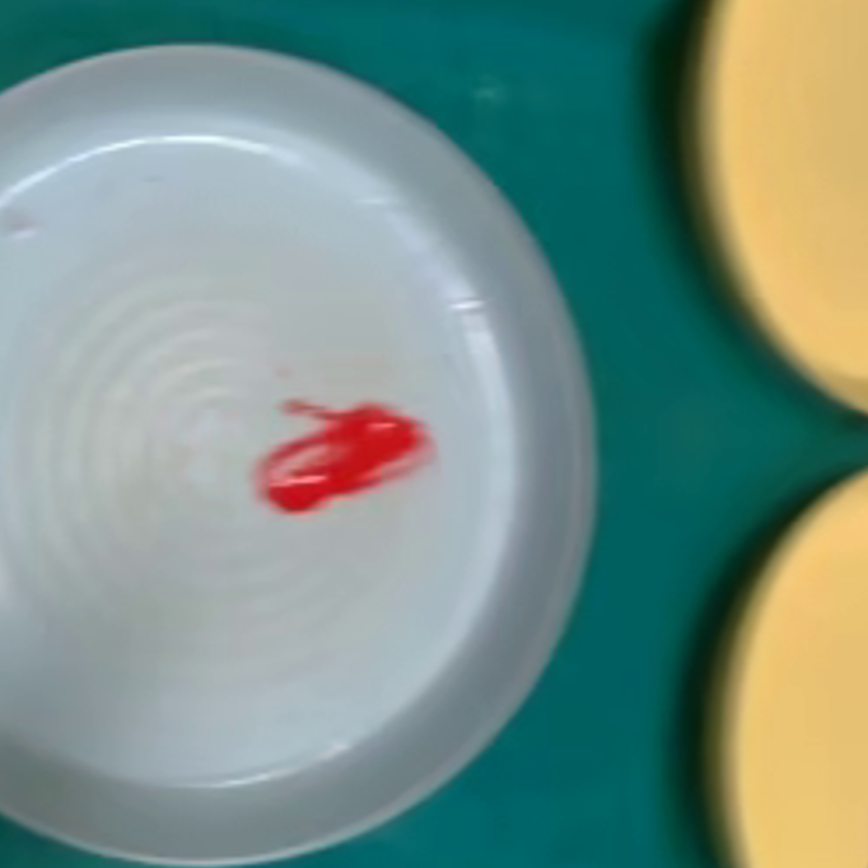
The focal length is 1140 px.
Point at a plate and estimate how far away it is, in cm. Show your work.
Position in the image: (190, 442)
Edges: (194, 47), (194, 862)
Apparent span = 862 − 47 = 815 px
Real span ≈ 18.4 cm
Depth = focal length × real span / apparent span = 1140 × 18.4 / 815 = 25.7 cm
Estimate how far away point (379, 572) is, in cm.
29.1
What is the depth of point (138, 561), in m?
0.266
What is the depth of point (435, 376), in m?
0.297
